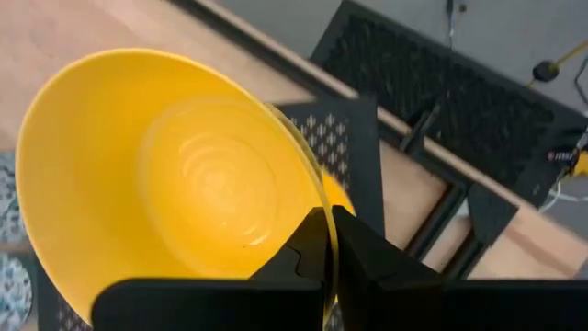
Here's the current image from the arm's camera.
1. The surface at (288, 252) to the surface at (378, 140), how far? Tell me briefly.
Roughly 19.5 cm.
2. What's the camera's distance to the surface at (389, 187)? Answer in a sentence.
Its depth is about 39.5 cm.
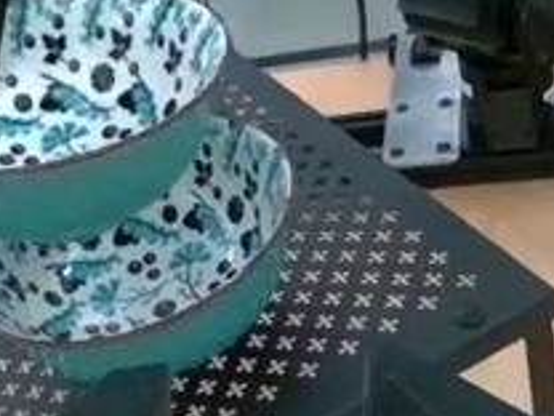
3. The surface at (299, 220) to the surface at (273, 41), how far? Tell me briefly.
Roughly 242.2 cm.
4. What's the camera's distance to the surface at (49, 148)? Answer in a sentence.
Its depth is about 31.3 cm.
